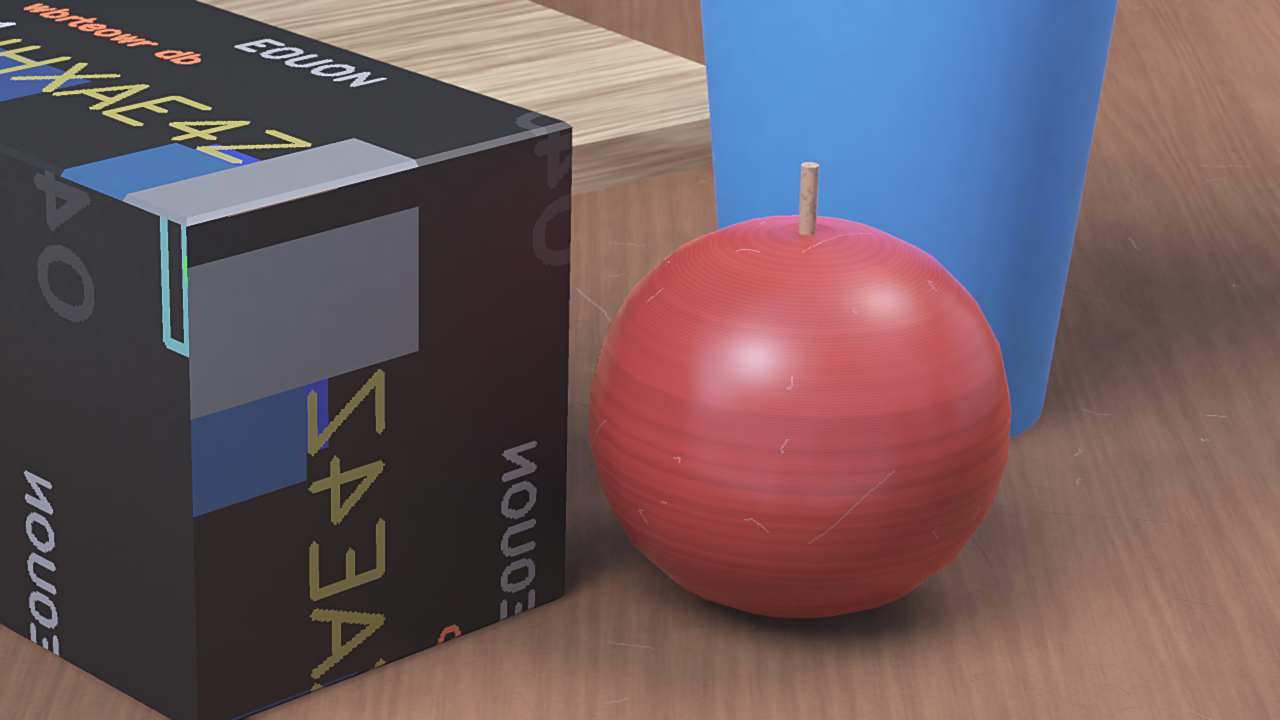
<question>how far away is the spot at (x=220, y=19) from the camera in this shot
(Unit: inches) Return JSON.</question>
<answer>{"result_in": 20.8}</answer>
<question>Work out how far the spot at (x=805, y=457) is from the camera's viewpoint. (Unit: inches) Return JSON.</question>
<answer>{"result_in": 18.7}</answer>
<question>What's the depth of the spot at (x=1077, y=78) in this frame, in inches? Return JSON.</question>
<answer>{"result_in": 21.6}</answer>
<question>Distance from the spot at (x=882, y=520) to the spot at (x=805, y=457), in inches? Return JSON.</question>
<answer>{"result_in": 0.6}</answer>
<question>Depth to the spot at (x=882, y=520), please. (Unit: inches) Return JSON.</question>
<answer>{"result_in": 18.8}</answer>
